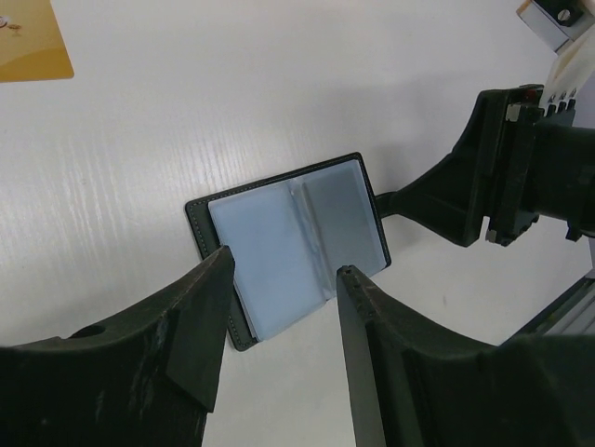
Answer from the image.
Robot, is the tan-gold credit card @ 33,55 under 5.2 inches from your finger tips? Reply YES or NO.
NO
Tell me how much farther the gripper must advance to line up with the card holder @ 292,227.
approximately 3.5 inches
